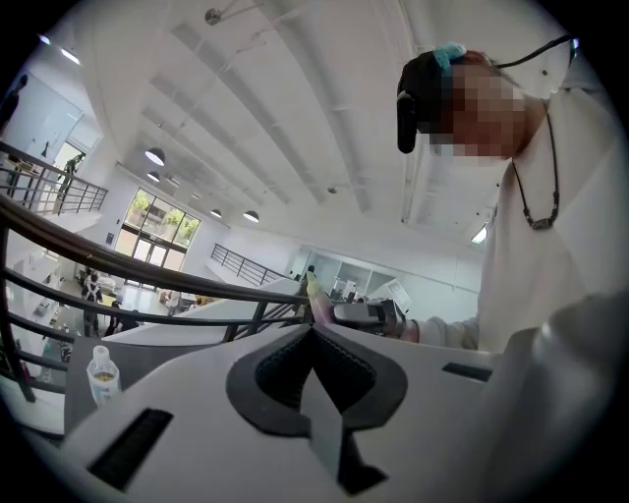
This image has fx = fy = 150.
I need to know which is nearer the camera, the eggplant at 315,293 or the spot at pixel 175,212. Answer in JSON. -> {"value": "eggplant at 315,293"}
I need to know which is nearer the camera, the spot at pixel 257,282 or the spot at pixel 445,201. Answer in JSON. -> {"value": "spot at pixel 445,201"}
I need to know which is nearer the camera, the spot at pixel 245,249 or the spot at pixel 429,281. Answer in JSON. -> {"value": "spot at pixel 429,281"}
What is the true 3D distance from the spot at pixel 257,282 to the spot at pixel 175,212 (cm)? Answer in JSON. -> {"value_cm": 484}
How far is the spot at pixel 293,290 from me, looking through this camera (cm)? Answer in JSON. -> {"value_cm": 321}
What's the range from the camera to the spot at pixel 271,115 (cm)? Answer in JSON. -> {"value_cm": 215}
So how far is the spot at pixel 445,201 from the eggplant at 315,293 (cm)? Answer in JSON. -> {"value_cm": 333}
